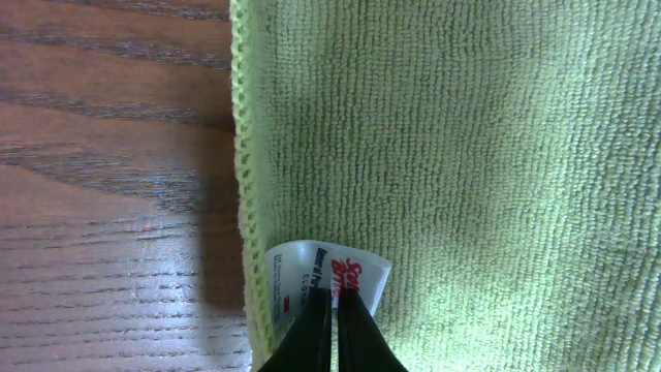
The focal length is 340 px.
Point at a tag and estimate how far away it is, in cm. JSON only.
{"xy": [311, 264], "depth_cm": 8.9}
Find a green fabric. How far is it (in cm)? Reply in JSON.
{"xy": [448, 125], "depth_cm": 8.6}
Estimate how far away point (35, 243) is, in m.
0.082
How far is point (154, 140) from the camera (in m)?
0.081
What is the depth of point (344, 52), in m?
0.081
